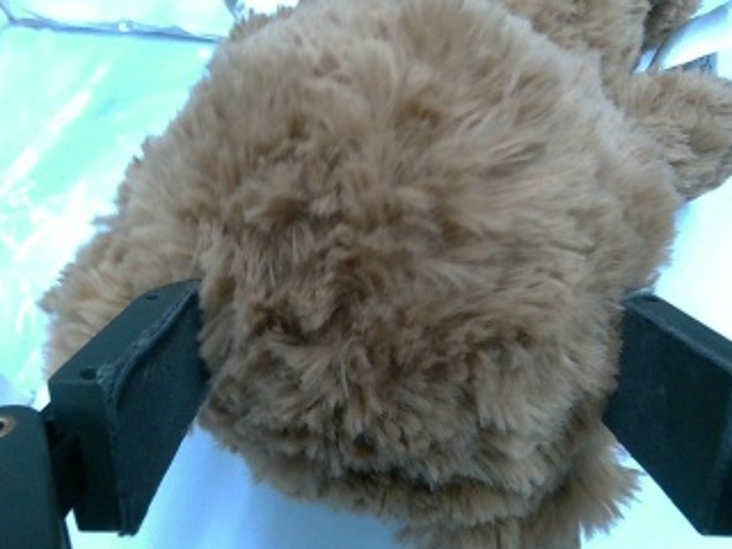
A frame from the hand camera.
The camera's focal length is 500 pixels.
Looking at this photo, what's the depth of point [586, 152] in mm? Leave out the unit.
78
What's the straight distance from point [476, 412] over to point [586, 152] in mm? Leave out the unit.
43
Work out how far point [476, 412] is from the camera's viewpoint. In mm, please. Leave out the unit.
73
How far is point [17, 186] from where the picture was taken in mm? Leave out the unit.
265
